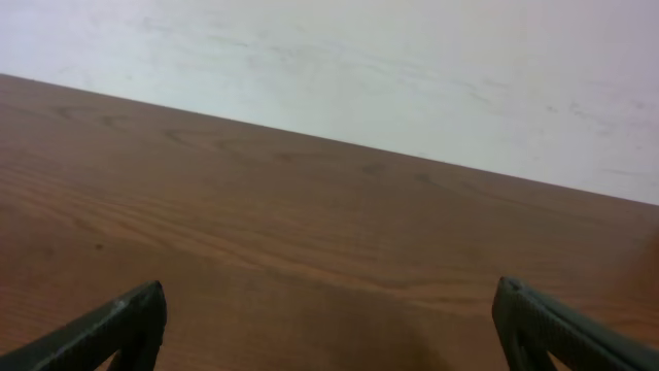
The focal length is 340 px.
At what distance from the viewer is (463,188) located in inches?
21.00

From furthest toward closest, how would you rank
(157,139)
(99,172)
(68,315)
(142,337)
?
(157,139)
(99,172)
(68,315)
(142,337)

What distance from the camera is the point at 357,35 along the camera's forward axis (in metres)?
0.52

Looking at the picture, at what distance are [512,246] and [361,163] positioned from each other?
248 millimetres

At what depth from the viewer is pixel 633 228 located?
20.01 inches

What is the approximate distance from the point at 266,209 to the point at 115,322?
13.06 inches

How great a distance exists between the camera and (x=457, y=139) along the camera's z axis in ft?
1.91

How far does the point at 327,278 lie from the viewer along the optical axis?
1.071 feet

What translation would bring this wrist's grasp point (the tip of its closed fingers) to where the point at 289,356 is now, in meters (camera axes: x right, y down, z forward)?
(-0.028, 0.097, 0.160)

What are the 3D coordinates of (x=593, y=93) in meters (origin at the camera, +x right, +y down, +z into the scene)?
(0.420, -0.143, 0.520)

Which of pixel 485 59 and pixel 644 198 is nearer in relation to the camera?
pixel 485 59

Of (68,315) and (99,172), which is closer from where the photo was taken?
(68,315)

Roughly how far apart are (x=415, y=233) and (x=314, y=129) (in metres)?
0.28

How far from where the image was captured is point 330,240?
374 millimetres

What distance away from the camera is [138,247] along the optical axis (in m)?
0.32

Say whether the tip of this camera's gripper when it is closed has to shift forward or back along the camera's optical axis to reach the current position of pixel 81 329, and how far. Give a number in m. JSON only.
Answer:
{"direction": "back", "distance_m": 0.029}

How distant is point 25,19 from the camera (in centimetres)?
59.7

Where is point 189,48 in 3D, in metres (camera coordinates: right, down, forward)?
(-0.235, -0.233, 0.573)

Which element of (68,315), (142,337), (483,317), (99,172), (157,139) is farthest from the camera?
(157,139)

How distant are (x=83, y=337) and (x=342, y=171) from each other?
460 millimetres

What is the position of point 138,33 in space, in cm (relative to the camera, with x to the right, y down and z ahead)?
(-32.6, -26.1, 57.4)

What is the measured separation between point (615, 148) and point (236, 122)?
655 mm

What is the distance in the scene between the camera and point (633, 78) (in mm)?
504

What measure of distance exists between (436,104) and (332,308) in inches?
15.71

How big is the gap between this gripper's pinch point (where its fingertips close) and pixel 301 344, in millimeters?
194

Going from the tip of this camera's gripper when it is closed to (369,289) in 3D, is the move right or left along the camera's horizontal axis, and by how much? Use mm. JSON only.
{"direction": "right", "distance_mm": 42}

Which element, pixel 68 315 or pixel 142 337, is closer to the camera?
pixel 142 337
